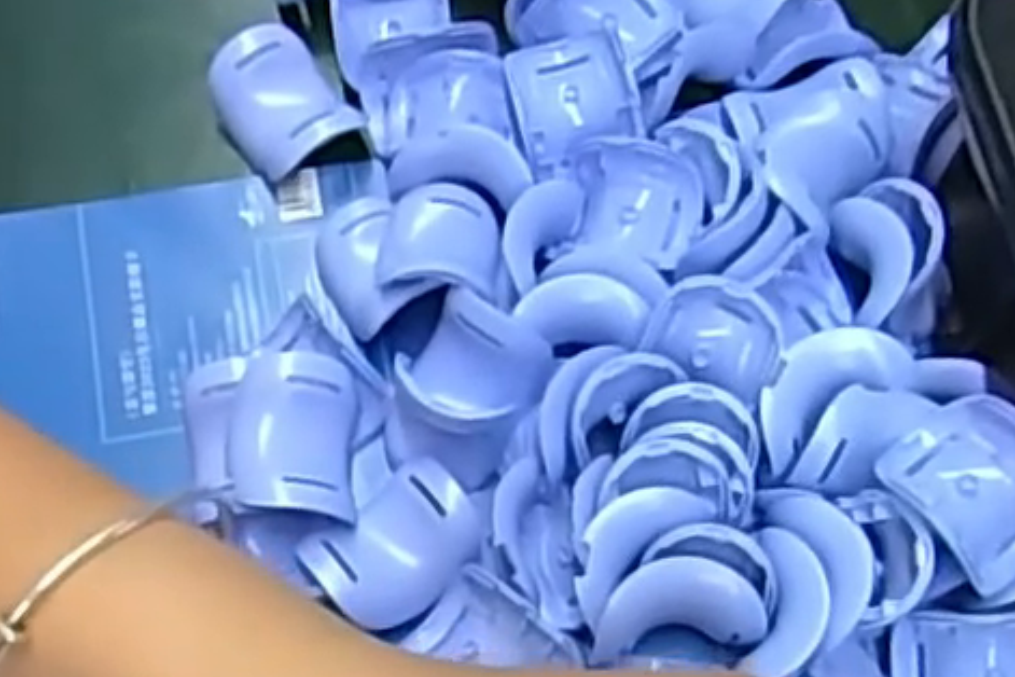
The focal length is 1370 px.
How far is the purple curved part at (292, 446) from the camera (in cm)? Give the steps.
Endpoints: (293, 349), (292, 513)
Actual size ≈ 3.8 cm
Size in pixels = √((293 − 292)² + (513 − 349)²) = 164 px
Distance from the camera = focal length × actual size / size in pixels = 1370 × 3.8 / 164 = 31.7 cm
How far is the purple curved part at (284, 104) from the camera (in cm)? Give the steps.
Endpoints: (228, 40), (318, 158)
Actual size ≈ 3.9 cm
Size in pixels = √((318 − 228)² + (158 − 40)²) = 148 px
Distance from the camera = focal length × actual size / size in pixels = 1370 × 3.9 / 148 = 36.1 cm
